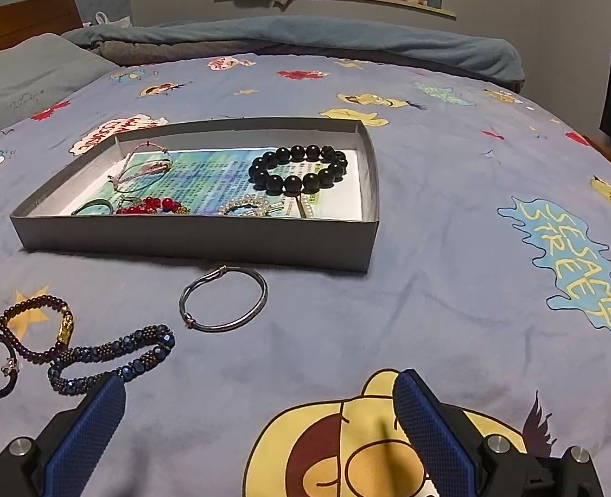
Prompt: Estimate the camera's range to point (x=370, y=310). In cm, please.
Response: Approximately 16.6 cm

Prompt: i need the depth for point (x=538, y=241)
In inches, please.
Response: Approximately 9.2 in

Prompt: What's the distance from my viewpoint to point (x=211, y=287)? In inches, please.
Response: Approximately 7.2 in

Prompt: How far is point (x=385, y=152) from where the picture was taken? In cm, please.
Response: Approximately 34.3 cm

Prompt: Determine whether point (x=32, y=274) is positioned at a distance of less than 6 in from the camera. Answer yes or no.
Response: No

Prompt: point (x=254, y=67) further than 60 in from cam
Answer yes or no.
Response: No

